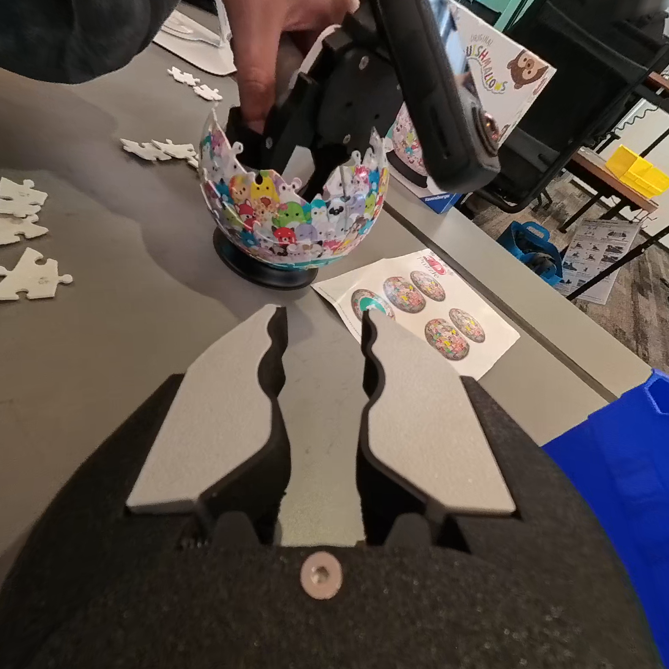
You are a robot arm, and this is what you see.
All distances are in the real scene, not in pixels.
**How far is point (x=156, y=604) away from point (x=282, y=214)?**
188 millimeters

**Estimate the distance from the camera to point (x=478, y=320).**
375 millimeters

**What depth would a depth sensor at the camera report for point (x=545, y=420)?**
315 millimeters

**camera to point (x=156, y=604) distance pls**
45 millimeters

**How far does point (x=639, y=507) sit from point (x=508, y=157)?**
1714 millimeters

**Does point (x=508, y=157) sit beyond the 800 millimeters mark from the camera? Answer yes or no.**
yes

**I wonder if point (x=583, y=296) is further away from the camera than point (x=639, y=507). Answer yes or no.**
yes

